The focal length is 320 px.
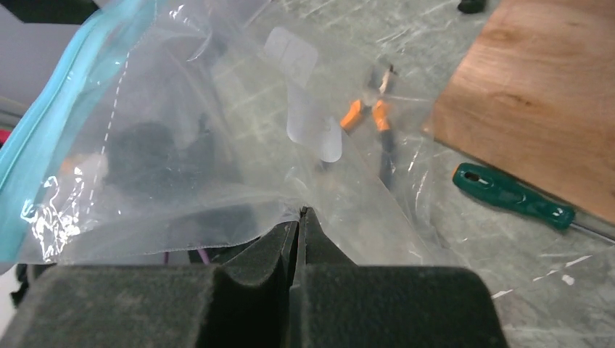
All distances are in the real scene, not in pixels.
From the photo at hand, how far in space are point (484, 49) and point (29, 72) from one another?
68.1cm

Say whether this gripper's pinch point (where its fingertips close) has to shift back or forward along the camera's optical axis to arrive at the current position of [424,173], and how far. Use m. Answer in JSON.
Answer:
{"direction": "forward", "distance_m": 0.157}

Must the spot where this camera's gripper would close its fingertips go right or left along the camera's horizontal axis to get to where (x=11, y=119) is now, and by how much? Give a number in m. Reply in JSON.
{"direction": "left", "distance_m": 0.531}

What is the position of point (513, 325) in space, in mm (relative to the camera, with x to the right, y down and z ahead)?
(154, 118, 239)

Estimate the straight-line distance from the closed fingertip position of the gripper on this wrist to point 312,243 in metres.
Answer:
0.054

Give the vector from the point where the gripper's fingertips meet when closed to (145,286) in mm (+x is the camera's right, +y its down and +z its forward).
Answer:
(-11, -7, -117)

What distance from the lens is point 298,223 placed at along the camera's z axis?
11.7cm

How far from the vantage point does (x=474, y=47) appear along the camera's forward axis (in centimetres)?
29.6

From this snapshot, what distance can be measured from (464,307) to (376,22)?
16.05 inches

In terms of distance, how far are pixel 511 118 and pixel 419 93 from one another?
0.094 m

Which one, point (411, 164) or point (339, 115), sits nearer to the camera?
point (411, 164)

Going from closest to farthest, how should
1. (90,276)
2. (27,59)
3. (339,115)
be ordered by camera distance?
1. (90,276)
2. (339,115)
3. (27,59)

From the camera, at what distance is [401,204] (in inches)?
12.22

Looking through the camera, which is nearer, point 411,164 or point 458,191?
point 458,191

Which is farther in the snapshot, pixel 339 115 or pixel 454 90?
pixel 339 115

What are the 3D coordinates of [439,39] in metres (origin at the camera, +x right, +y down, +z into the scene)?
(0.134, -0.141, 0.331)

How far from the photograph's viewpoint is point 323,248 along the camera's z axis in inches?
3.58

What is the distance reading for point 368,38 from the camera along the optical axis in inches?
15.09

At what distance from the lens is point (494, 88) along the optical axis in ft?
0.908

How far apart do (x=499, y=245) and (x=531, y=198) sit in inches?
1.83

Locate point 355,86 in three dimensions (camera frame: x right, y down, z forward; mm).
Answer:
(50, -103, 377)

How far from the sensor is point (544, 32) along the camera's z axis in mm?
265

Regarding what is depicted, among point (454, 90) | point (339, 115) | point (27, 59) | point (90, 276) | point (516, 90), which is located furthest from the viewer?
point (27, 59)

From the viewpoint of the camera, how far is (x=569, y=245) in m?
0.233

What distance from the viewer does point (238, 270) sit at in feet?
0.233

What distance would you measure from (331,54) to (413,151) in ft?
0.591

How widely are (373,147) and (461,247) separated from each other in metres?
0.133
